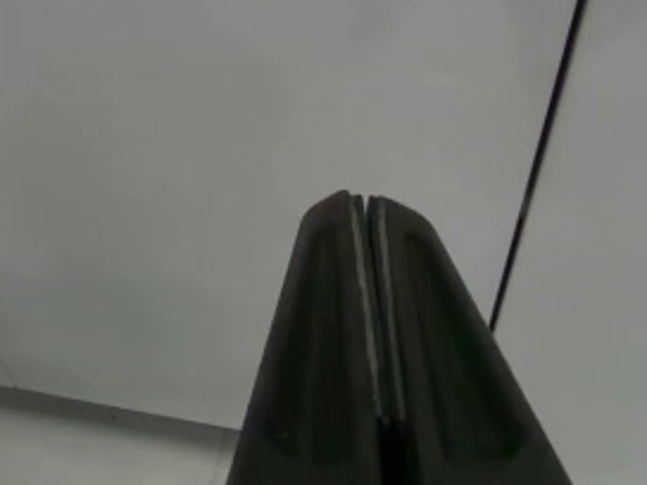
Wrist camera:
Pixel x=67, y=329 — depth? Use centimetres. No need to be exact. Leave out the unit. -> 61
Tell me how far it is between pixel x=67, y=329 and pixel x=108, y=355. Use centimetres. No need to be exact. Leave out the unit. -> 4
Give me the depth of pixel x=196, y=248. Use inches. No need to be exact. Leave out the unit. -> 20
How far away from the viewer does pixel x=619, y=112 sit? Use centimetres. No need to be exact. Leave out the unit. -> 37
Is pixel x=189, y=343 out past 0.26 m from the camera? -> Yes
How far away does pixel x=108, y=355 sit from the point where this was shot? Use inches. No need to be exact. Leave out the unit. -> 25
